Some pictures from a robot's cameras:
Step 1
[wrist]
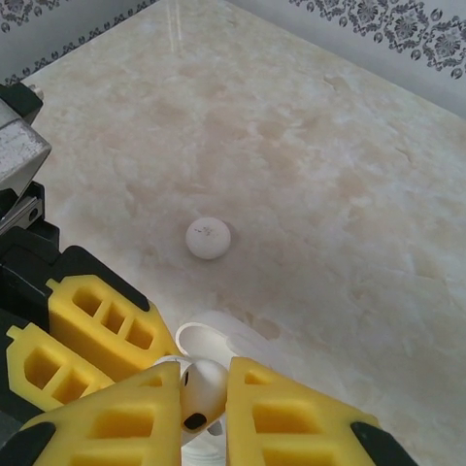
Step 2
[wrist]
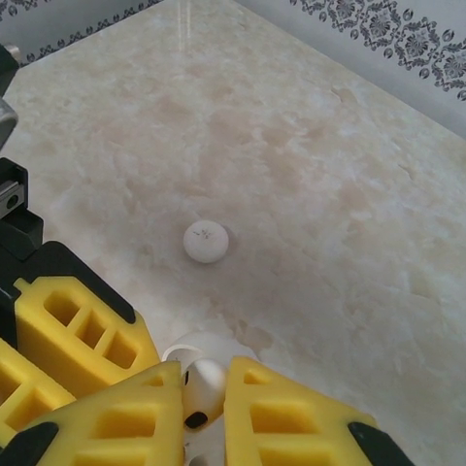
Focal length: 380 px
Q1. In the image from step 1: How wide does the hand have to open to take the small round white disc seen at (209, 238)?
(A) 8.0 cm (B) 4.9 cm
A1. (B)

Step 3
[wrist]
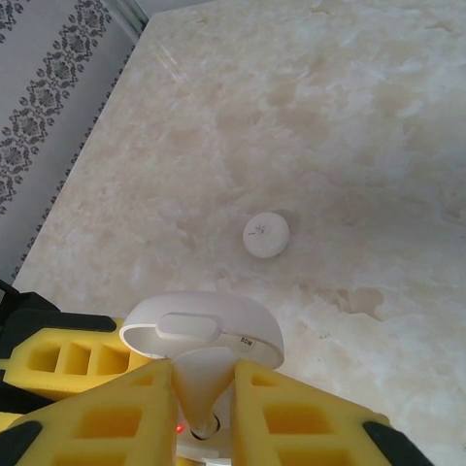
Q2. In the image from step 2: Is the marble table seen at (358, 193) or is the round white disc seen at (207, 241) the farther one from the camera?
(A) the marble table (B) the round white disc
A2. (A)

